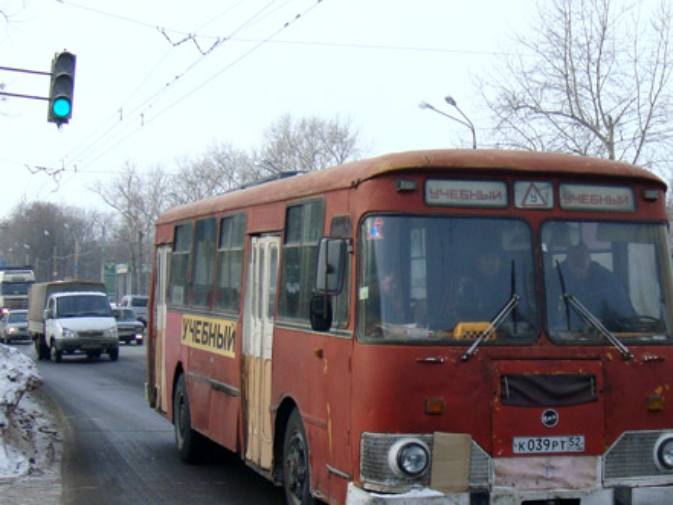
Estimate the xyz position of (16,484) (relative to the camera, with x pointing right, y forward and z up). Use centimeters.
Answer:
(-312, 1233, -228)

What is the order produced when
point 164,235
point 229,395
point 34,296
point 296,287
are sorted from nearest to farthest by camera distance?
1. point 296,287
2. point 229,395
3. point 164,235
4. point 34,296

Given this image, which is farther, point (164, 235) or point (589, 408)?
point (164, 235)

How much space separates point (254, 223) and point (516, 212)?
3.55 m

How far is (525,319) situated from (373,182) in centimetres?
138

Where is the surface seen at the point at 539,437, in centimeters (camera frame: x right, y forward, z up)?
(133, 799, -122)

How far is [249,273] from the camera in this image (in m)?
11.4

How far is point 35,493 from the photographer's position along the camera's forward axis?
11.8 metres

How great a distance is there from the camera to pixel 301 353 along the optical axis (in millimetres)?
9417

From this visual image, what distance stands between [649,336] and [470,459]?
1.58m

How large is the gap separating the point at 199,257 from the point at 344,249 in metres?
5.38

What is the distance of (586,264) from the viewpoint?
8.40 metres

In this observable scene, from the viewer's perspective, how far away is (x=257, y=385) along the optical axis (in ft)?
35.5

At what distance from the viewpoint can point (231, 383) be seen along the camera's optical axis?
1180 cm

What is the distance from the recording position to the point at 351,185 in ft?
28.2

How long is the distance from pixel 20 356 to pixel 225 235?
16.5ft

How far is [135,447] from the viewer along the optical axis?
15.8 meters

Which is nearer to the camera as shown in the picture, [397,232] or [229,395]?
[397,232]

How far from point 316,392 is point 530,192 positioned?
213 cm

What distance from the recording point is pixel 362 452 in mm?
7968

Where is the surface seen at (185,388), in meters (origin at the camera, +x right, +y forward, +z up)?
(-1.69, 14.08, -1.54)

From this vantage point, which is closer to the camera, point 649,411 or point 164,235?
point 649,411

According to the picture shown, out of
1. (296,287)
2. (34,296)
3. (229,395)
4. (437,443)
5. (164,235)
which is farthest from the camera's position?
(34,296)
